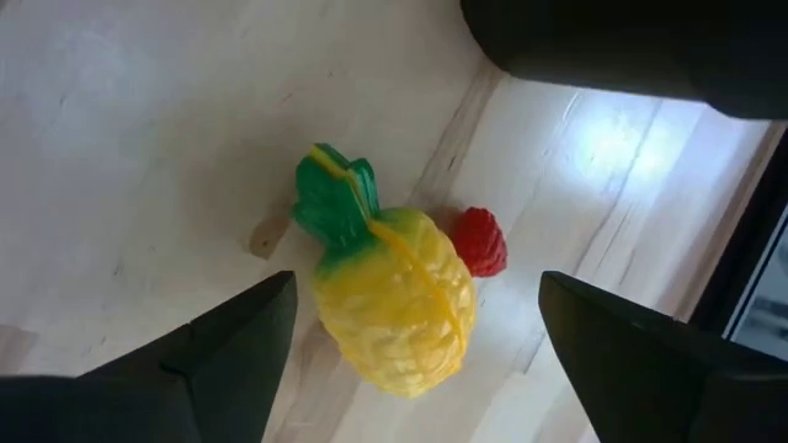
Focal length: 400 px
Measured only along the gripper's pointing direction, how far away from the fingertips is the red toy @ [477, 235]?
About 4.8 centimetres.
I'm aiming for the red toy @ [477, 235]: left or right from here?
Right.
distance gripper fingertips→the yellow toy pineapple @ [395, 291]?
About 1.0 centimetres.
